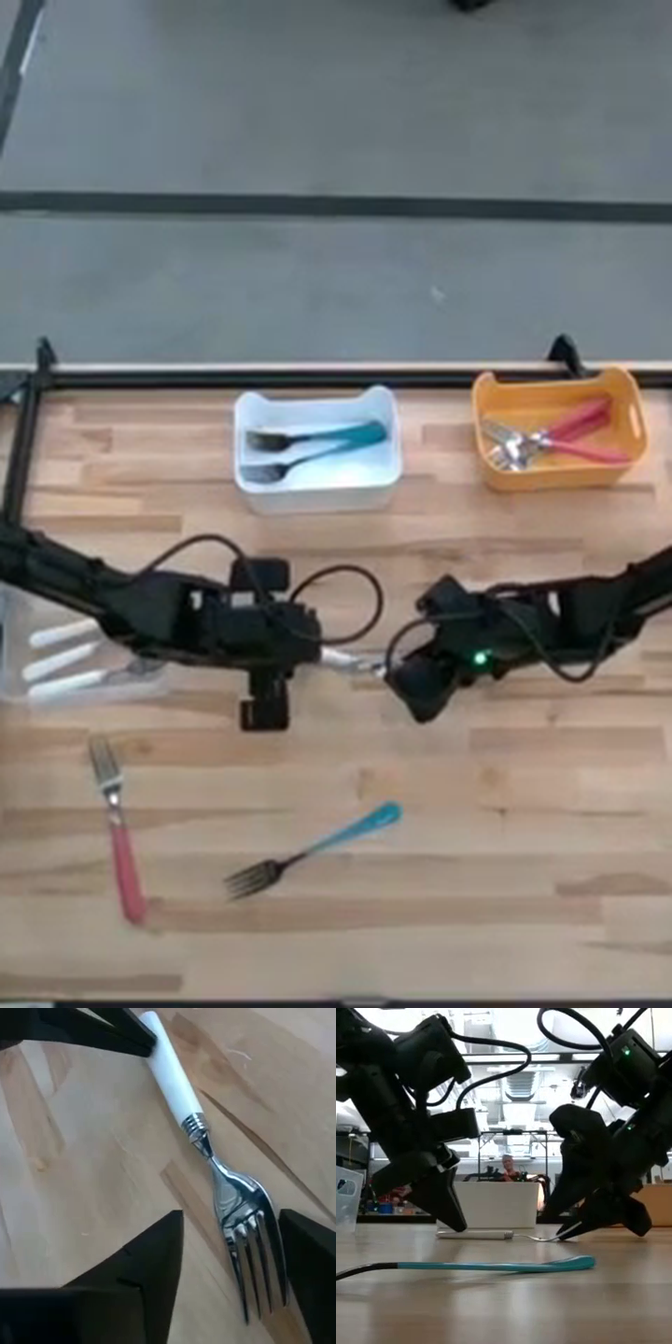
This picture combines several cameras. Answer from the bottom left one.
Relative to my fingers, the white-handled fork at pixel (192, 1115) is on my left.
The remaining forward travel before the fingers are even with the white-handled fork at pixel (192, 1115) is 0.04 metres.
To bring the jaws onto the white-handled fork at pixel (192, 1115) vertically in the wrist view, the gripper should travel 0.03 metres up.
